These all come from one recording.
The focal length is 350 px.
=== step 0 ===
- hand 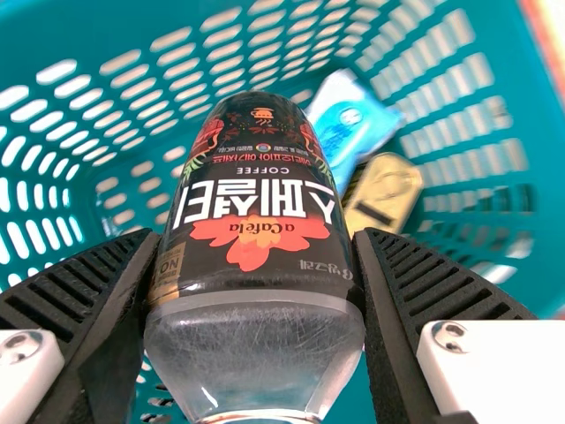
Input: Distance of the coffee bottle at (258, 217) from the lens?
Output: 9.9 cm
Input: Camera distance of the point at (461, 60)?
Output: 25.9 cm
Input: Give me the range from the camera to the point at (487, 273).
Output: 24.8 cm
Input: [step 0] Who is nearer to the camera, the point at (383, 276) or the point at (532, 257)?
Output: the point at (383, 276)
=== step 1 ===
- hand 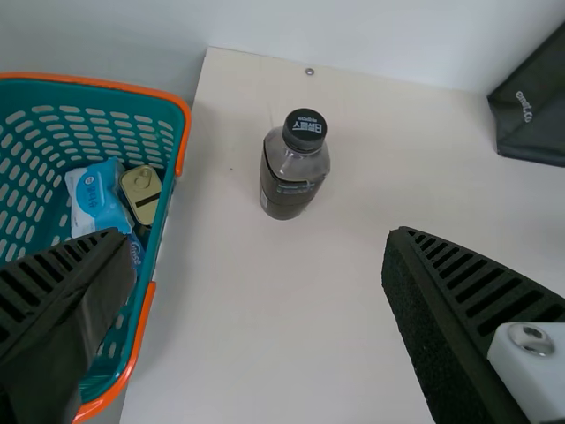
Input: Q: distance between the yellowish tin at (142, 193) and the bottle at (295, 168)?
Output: 30.5 cm
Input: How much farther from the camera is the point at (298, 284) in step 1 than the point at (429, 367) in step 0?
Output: 35.6 cm
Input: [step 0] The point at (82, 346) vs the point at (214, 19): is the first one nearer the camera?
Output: yes
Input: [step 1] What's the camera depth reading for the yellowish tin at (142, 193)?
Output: 53.4 cm
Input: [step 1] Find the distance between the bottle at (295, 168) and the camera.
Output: 33.4 cm
